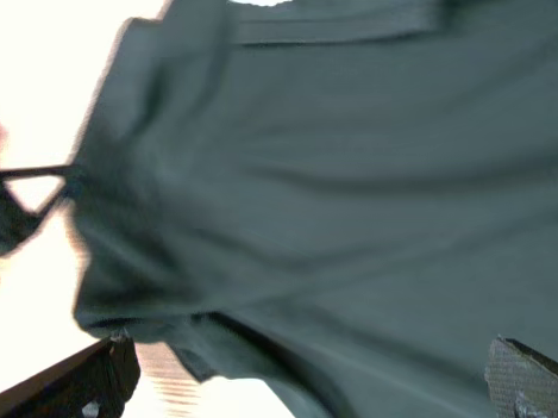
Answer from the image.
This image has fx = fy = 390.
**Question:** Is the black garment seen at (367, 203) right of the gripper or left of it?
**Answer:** right

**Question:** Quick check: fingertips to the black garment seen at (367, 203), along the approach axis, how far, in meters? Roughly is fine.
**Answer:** 0.17

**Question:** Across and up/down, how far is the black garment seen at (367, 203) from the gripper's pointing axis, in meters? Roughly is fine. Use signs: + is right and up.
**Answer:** 0.04, -0.03

